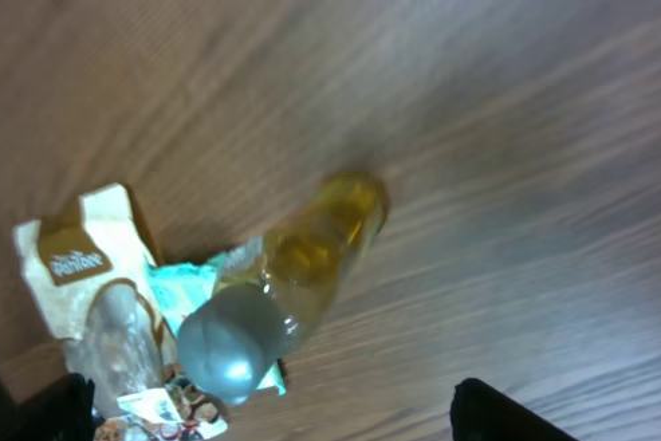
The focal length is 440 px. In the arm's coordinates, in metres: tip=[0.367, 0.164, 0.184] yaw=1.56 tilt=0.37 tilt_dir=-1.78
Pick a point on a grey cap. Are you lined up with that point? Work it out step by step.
Grey cap: at (232, 330)
Spot straight below the gripper: (399, 196)
Error right in the image ≈ -0.026 m
Error up in the image ≈ -0.003 m
Image right, in the arm's axes = (cos(yaw), sin(yaw)) = (cos(1.56), sin(1.56)) = (0.011, 1.000)
Image up, in the arm's axes = (-sin(yaw), cos(yaw)) = (-1.000, 0.011)
Move = error right × image right + error up × image up = -0.026 × (0.011, 1.000) + (-0.003) × (-1.000, 0.011) = (0.003, -0.026) m
Target = tip + move = (0.367, 0.164) + (0.003, -0.026) = (0.370, 0.138) m
Distance to move = √(0.003² + (-0.026)²) = 0.026 m
Lined up (within 0.02 m)? 0.026 ≥ 0.02, so no
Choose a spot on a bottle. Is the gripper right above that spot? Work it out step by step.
Bottle: at (283, 272)
Spot straight below the gripper: (399, 196)
Error right in the image ≈ -0.022 m
Error up in the image ≈ 0.003 m
Image right, in the arm's axes = (cos(yaw), sin(yaw)) = (cos(1.56), sin(1.56)) = (0.011, 1.000)
Image up, in the arm's axes = (-sin(yaw), cos(yaw)) = (-1.000, 0.011)
Move = error right × image right + error up × image up = -0.022 × (0.011, 1.000) + 0.003 × (-1.000, 0.011) = (-0.003, -0.022) m
Target = tip + move = (0.367, 0.164) + (-0.003, -0.022) = (0.364, 0.142) m
Distance to move = √((-0.003)² + (-0.022)²) = 0.022 m
Lined up (within 0.02 m)? 0.022 ≥ 0.02, so no
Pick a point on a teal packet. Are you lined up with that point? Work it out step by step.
Teal packet: at (183, 282)
Spot straight below the gripper: (399, 196)
Error right in the image ≈ -0.135 m
Error up in the image ≈ -0.065 m
Image right, in the arm's axes = (cos(yaw), sin(yaw)) = (cos(1.56), sin(1.56)) = (0.011, 1.000)
Image up, in the arm's axes = (-sin(yaw), cos(yaw)) = (-1.000, 0.011)
Move = error right × image right + error up × image up = -0.135 × (0.011, 1.000) + (-0.065) × (-1.000, 0.011) = (0.064, -0.136) m
Target = tip + move = (0.367, 0.164) + (0.064, -0.136) = (0.431, 0.028) m
Distance to move = √(0.064² + (-0.136)²) = 0.150 m
Lined up (within 0.02 m)? 0.150 ≥ 0.02, so no
